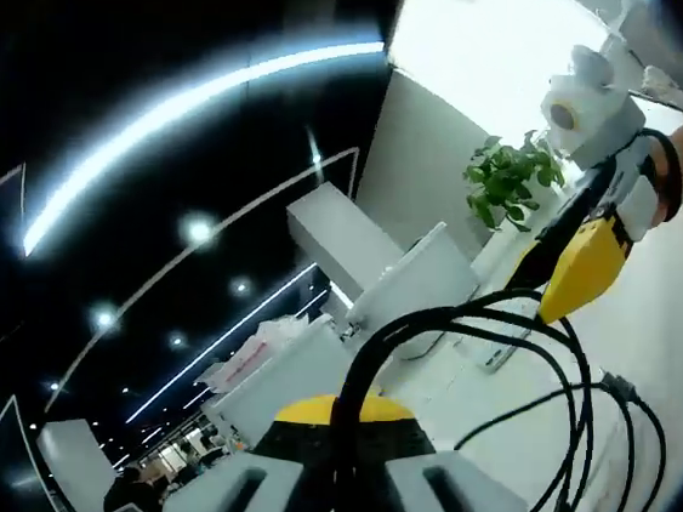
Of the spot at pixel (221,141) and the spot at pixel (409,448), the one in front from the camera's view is the spot at pixel (409,448).
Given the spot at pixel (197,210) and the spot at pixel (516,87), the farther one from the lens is the spot at pixel (197,210).
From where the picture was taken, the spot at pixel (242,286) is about 4.30 m away.
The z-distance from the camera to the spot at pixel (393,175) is 3.56 m.
